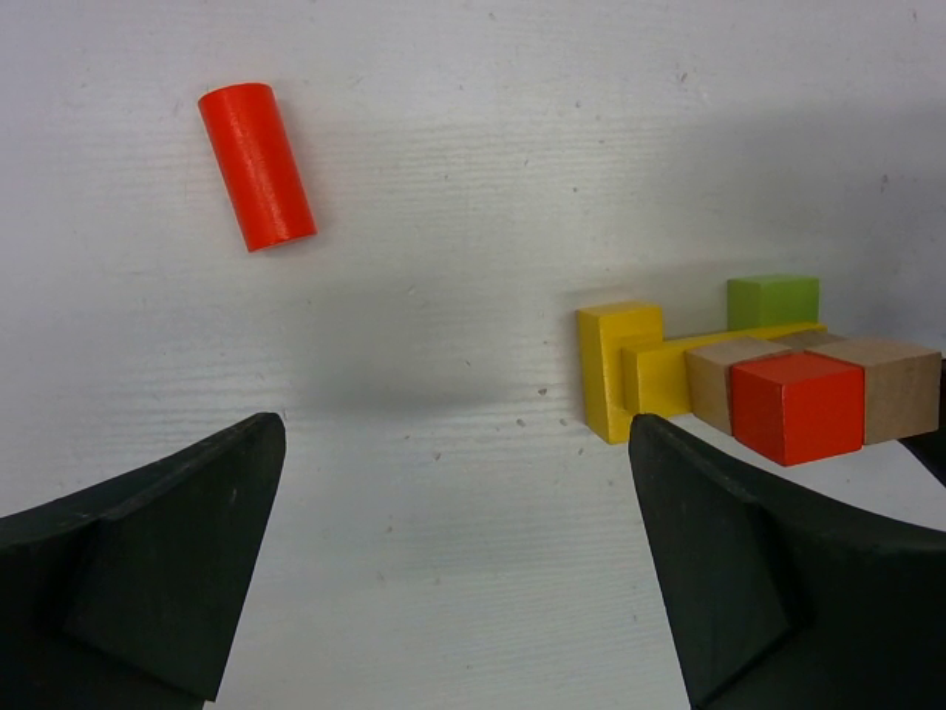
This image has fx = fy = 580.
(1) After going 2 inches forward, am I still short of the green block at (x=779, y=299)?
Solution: yes
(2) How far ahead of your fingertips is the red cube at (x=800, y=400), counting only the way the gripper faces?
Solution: That'd be 1.8 centimeters.
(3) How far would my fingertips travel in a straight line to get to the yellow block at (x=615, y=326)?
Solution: 9.2 centimeters in a straight line.
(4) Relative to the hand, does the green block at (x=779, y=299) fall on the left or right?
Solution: For the green block at (x=779, y=299), it's right.
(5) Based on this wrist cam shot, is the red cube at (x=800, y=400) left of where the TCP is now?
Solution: no
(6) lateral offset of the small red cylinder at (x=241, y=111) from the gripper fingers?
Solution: Maybe 6.8 centimeters left.
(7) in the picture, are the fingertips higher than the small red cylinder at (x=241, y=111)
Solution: No.
